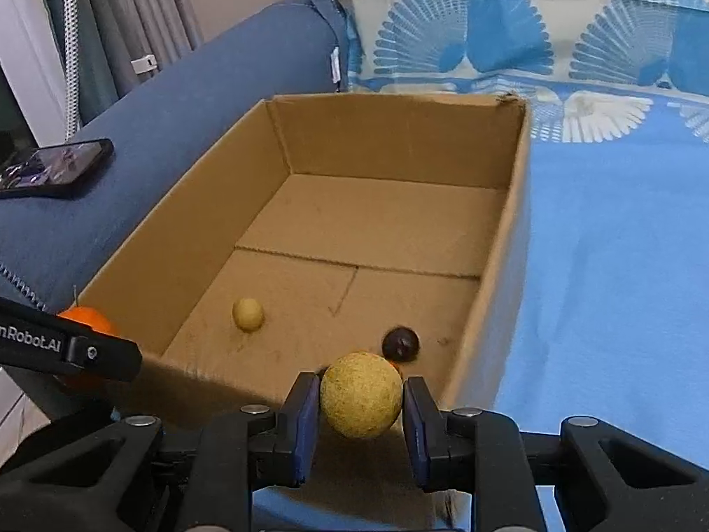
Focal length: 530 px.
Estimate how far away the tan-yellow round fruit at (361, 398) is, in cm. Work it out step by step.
Actual size ≈ 2.3 cm
Opposite edges: (361, 351), (361, 439)
Size in the image = 439 - 351 = 88 px
Depth = focal length · actual size / size in the image = 530 · 2.3 / 88 = 13.9 cm
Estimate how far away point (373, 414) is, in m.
0.127
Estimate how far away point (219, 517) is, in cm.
6.2
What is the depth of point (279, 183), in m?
0.583
